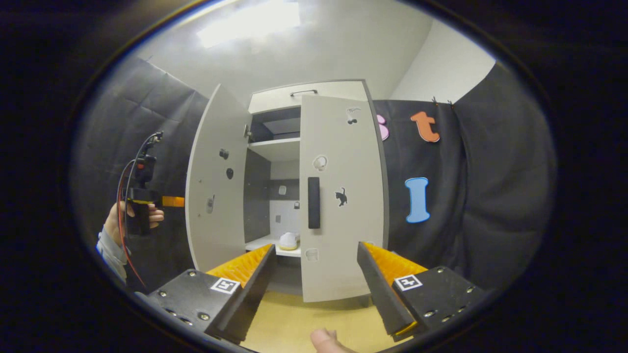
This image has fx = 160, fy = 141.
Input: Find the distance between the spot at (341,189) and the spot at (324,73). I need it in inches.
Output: It's about 77 in.
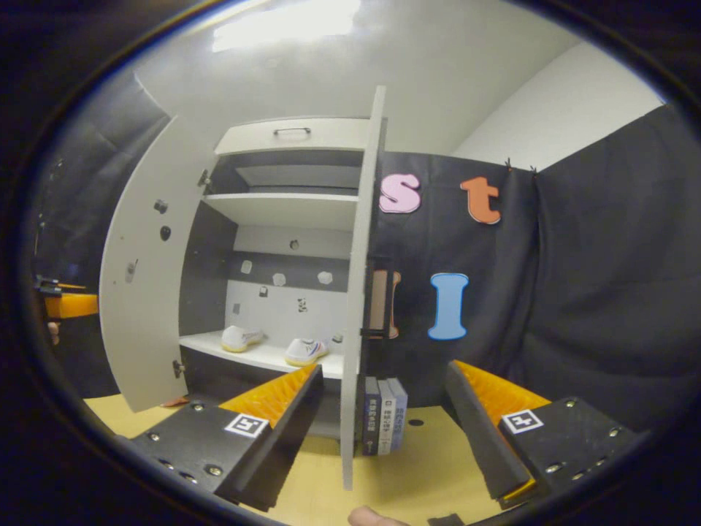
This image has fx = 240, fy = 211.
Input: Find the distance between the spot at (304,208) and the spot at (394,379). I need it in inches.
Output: It's about 25 in.
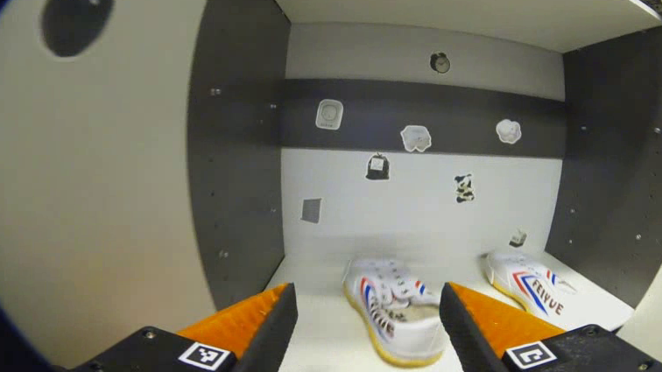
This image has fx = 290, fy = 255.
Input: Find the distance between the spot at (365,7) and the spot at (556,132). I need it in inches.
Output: It's about 15 in.
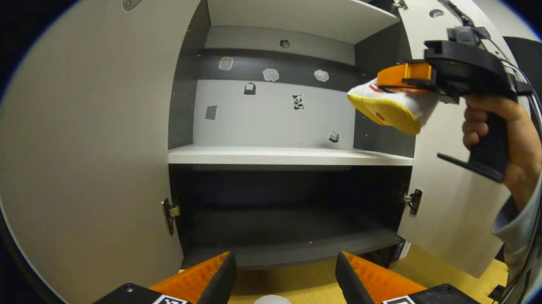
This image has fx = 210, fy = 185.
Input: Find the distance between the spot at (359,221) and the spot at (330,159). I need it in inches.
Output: It's about 10 in.
